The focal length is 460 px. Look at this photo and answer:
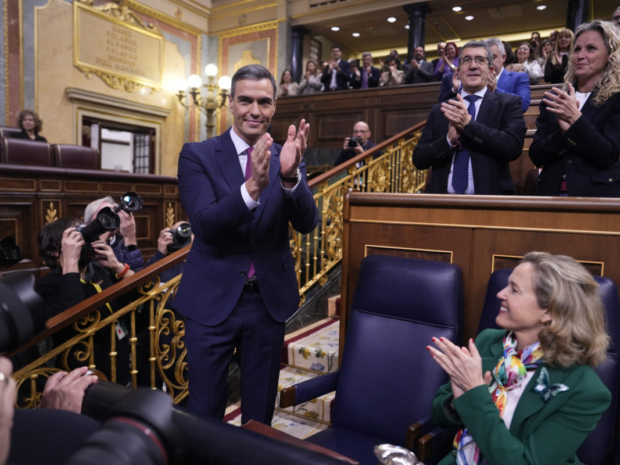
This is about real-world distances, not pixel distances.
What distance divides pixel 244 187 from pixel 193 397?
2.20 feet

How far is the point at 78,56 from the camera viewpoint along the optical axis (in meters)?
7.28

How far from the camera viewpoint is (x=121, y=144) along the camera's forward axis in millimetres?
9589

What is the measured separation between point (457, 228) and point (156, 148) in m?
7.88

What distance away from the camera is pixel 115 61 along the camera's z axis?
7786mm

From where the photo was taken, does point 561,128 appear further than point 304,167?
Yes

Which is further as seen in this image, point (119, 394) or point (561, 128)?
point (561, 128)

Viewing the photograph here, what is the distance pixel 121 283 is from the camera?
1.83 meters

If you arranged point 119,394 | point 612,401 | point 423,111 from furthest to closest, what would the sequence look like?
1. point 423,111
2. point 612,401
3. point 119,394

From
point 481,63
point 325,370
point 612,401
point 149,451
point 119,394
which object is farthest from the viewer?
point 325,370

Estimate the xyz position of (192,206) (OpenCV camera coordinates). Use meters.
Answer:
(-0.34, -0.07, 1.34)

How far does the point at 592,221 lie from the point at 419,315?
623 millimetres

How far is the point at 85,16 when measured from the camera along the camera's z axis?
7344mm

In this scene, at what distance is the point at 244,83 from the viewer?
135 cm

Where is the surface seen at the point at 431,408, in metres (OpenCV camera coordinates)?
(0.35, 0.50, 1.31)

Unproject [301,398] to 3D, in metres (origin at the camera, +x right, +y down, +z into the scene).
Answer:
(-0.03, 0.53, 1.48)

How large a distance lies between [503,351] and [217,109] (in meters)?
8.57

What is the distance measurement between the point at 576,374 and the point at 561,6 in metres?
8.89

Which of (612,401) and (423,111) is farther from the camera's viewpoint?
(423,111)

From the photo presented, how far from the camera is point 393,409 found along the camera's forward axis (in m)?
1.49

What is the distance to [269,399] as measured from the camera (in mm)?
1454

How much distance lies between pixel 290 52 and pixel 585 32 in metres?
7.52

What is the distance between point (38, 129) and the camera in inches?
231
